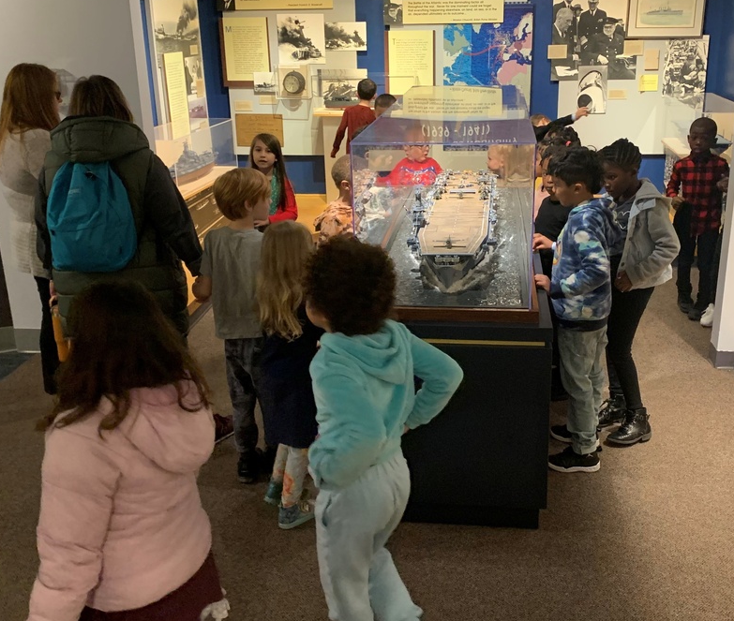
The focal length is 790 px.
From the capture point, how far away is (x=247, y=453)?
350 cm

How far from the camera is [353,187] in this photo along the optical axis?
10.4 feet

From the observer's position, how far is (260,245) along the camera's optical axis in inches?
121

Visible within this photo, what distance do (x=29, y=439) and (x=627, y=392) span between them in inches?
116

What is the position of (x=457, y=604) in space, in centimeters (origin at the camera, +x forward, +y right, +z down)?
(278, 31, 102)

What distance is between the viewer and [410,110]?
417 cm

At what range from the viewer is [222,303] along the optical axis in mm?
3141

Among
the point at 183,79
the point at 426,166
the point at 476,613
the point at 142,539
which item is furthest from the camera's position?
the point at 183,79

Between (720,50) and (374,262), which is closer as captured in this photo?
(374,262)

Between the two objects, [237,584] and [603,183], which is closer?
[237,584]

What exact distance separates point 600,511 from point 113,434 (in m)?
2.27

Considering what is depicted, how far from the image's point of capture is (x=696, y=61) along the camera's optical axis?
7.34m

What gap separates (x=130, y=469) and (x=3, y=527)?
194cm

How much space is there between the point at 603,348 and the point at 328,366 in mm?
1825

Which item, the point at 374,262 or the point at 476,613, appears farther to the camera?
the point at 476,613

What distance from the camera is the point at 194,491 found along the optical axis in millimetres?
1949

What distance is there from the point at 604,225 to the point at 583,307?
343mm

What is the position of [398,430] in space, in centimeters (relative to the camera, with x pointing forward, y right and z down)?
(212, 8, 32)

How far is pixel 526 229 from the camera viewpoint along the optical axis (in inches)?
130

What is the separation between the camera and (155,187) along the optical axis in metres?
3.03

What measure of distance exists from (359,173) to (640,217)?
47.7 inches

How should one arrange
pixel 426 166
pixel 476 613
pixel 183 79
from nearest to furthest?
pixel 476 613
pixel 426 166
pixel 183 79

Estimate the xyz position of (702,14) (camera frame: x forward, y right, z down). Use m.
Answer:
(7.19, 3.09, -2.73)
